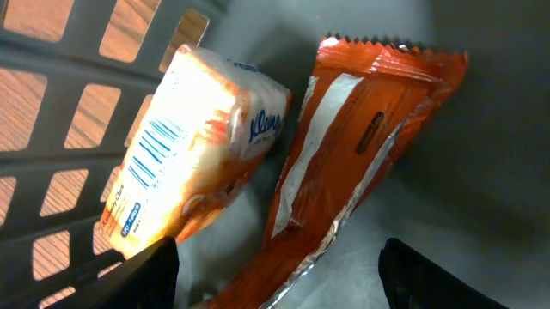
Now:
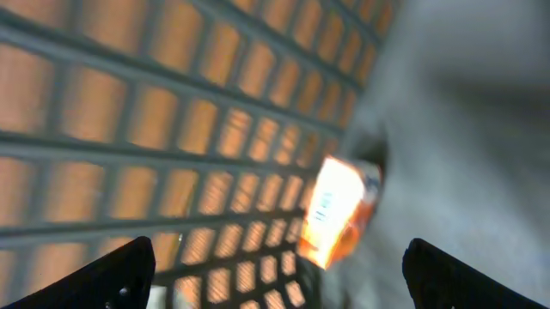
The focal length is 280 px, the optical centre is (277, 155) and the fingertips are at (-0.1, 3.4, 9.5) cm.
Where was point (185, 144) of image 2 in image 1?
out of view
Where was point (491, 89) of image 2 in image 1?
out of view
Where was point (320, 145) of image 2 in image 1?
[159, 18]
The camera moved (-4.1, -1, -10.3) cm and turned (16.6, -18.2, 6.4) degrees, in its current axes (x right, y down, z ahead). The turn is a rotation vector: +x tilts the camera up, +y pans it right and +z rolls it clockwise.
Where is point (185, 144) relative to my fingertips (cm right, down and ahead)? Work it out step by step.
In image 1: out of view, so can't triangulate
Estimated depth ≈ 13.5 cm
Right of the camera = (x − centre x) × depth ÷ focal length = (185 − 277) × 13.5 ÷ 280 = -4.4 cm
Down from the camera = (y − centre y) × depth ÷ focal length = (144 − 155) × 13.5 ÷ 280 = -0.5 cm
From the fingertips = (right, down, depth) − fingertips = (-4.4, -0.5, 13.5) − (-0.1, 3.4, 9.5) = (-4.3, -3.9, 4.0) cm
Between the fingers? no
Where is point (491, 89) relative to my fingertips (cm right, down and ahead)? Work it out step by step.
In image 1: out of view, so can't triangulate
Estimated depth ≈ 17.3 cm
Right of the camera ≈ 13.4 cm
Down from the camera ≈ -4.1 cm
From the fingertips = (right, down, depth) − fingertips = (13.4, -4.1, 17.3) − (-0.1, 3.4, 9.5) = (13.5, -7.5, 7.8) cm
Between the fingers? no
